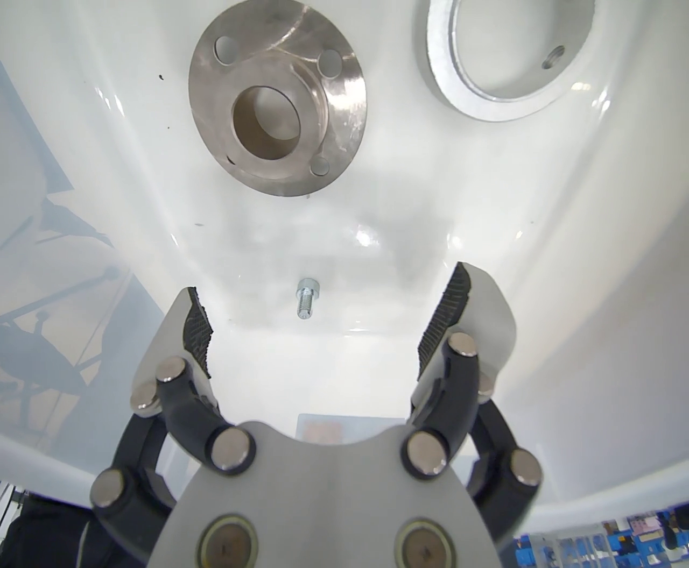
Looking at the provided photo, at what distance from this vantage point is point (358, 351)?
0.621 ft

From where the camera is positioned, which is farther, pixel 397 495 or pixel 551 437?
pixel 551 437

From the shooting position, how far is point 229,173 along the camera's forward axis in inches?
3.68

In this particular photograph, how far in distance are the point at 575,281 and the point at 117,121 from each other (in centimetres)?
22.7

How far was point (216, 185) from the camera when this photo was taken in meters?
0.106

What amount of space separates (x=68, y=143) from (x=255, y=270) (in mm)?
90

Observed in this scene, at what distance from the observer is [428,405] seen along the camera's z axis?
6.9 cm

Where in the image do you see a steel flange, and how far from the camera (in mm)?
[277,107], 72 mm

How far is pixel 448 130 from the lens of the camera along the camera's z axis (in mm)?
88

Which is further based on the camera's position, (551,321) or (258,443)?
(551,321)

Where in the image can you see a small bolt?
(306, 297)

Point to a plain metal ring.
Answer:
(506, 54)

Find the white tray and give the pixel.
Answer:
(538, 269)

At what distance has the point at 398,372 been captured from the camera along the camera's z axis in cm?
20.8

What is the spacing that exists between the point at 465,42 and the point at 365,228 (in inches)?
2.79

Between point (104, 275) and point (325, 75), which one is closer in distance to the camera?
point (325, 75)

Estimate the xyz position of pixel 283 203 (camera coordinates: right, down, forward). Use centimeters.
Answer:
(-2.1, -3.0, 11.0)

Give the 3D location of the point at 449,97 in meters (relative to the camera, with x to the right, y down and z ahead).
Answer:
(0.034, -0.052, 0.071)

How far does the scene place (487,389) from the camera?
0.248 feet

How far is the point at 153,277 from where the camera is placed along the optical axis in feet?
0.468

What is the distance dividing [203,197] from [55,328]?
7.7cm
